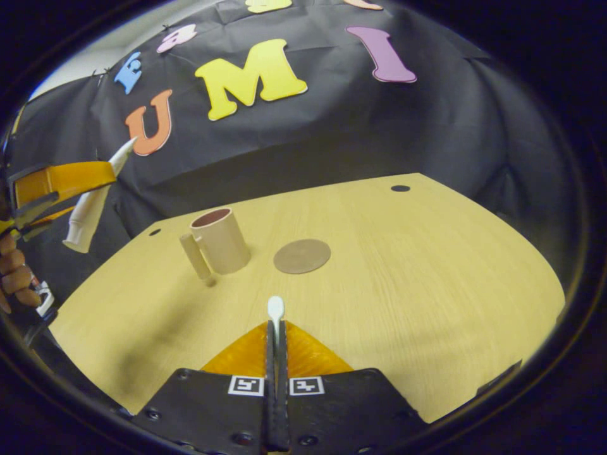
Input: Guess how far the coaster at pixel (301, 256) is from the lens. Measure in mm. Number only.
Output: 322
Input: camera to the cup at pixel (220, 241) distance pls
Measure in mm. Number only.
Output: 285
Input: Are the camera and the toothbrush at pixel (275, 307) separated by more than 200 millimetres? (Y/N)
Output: N
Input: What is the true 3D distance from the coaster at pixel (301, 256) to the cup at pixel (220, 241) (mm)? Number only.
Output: 130
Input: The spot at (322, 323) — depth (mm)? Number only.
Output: 195
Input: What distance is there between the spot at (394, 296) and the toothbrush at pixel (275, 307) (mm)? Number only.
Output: 146
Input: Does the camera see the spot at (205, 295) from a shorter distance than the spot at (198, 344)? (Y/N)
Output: N
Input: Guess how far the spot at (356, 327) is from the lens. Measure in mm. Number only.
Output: 181
